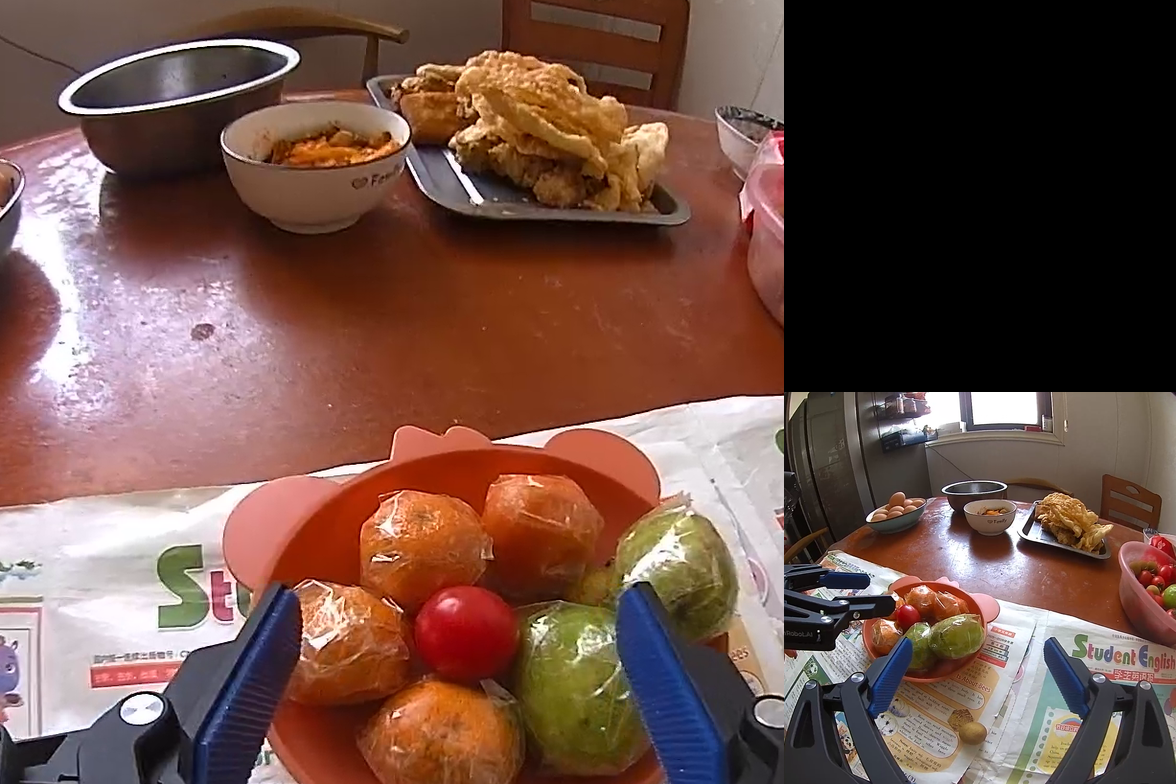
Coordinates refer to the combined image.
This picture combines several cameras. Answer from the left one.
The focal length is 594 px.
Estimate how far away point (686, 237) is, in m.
0.407
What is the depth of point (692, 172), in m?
0.498
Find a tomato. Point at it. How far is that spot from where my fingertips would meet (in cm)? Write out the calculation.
Where the fingertips would meet: at (454, 607), depth ≈ 13.1 cm
Tomato: at (467, 631), depth ≈ 16.0 cm
Ahead = object depth − fingertip depth = 16.0 − 13.1 = 2.9 cm
Right of the fingertips ≈ 0.3 cm
Down from the fingertips ≈ 1.5 cm
Distance = √(ahead² + right² + down²) = √(2.9² + 0.3² + 1.5²) = 3.3 cm
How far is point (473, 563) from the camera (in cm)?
17.7
